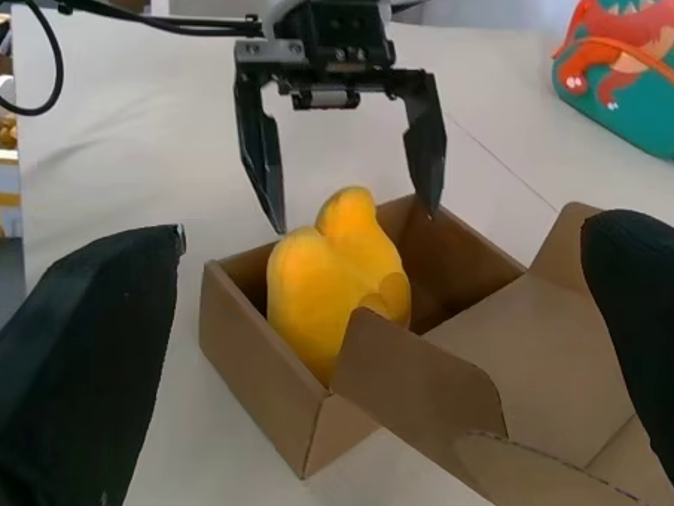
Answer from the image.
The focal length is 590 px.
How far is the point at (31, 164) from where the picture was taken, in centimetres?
40.5cm.
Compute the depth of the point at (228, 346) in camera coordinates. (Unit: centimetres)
26.7cm.
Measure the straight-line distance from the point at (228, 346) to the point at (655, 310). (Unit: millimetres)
213mm.
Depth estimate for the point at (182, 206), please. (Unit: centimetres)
39.5cm.
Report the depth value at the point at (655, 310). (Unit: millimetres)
77mm.
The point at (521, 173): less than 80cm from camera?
Yes.
